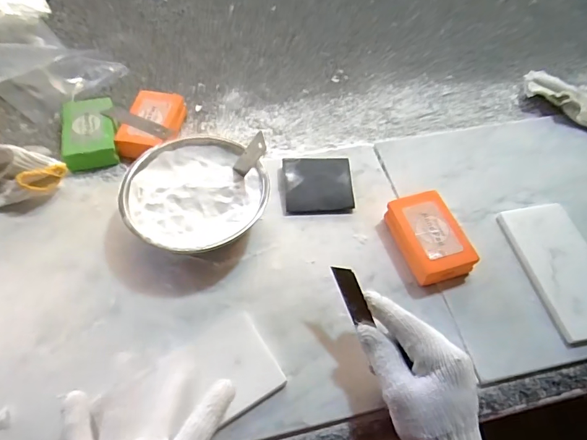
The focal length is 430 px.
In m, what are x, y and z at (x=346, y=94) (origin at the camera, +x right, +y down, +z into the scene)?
(0.077, -0.184, 0.631)

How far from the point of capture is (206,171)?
1.534 ft

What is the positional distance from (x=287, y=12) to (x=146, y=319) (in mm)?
593

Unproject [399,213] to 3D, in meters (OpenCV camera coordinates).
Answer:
(0.113, -0.007, 0.456)

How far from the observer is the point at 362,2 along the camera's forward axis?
787mm

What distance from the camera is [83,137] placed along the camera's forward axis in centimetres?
51.6

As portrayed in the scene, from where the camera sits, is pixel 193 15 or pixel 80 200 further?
pixel 193 15

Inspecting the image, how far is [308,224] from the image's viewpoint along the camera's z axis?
19.00 inches

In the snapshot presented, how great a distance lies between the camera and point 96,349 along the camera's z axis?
1.293 ft

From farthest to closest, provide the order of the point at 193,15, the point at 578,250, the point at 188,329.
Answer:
the point at 193,15 → the point at 578,250 → the point at 188,329

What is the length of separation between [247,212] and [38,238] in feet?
0.75

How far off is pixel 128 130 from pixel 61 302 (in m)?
0.22

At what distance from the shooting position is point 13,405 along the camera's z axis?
0.36 metres

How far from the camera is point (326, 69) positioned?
66.7cm

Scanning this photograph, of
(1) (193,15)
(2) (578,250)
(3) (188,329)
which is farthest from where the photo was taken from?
(1) (193,15)

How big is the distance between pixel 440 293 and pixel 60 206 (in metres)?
0.42

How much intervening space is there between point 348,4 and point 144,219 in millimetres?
587

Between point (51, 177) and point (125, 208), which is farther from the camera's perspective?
point (51, 177)

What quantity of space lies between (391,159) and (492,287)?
0.653 ft

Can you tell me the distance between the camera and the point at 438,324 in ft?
1.36

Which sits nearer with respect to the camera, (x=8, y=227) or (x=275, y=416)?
(x=275, y=416)

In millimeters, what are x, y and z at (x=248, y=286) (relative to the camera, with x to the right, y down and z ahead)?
(-45, 67, 431)

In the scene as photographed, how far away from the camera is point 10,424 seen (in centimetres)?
35.6
